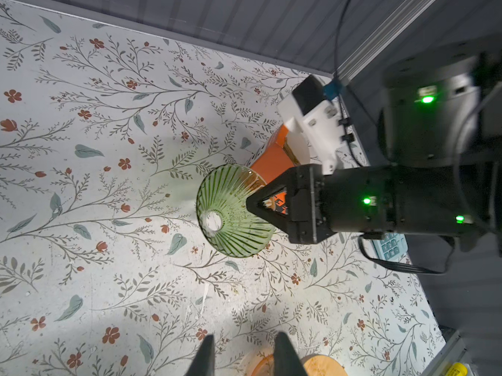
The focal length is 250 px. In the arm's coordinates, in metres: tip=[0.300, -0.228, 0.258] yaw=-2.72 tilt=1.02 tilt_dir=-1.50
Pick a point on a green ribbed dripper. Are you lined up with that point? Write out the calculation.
Green ribbed dripper: pixel (230, 188)
Spot straight below the gripper: (137, 343)
Error right in the picture ≈ 0.061 m
Error up in the picture ≈ 0.151 m
Picture right, in the arm's axes = (cos(yaw), sin(yaw)) = (cos(-2.72), sin(-2.72)) = (-0.912, -0.409)
Picture up, in the arm's axes = (-sin(yaw), cos(yaw)) = (0.409, -0.912)
Move = error right * picture right + error up * picture up = 0.061 * (-0.912, -0.409) + 0.151 * (0.409, -0.912) = (0.006, -0.163) m
Target = tip + move = (0.300, -0.228) + (0.006, -0.163) = (0.306, -0.391) m
Length of the move = sqrt(0.006^2 + (-0.163)^2) = 0.163 m
Lined up (within 0.02 m)? 0.163 >= 0.02, so no
